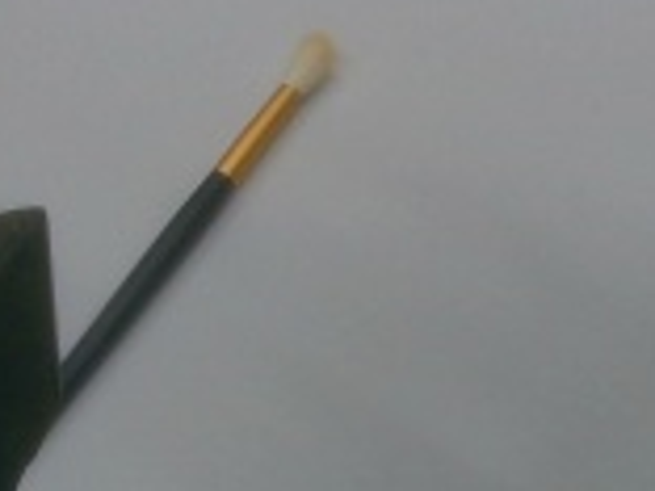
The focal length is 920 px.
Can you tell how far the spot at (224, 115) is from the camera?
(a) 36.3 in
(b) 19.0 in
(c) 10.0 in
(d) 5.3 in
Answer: c
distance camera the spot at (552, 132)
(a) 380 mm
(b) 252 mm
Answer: b
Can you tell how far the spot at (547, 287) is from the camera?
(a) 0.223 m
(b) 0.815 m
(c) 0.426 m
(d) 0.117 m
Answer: a
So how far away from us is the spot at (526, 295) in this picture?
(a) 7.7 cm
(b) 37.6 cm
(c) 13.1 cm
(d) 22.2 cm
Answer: d
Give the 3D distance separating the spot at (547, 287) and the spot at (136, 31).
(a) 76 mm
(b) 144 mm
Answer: b
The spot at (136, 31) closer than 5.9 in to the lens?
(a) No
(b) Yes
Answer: a
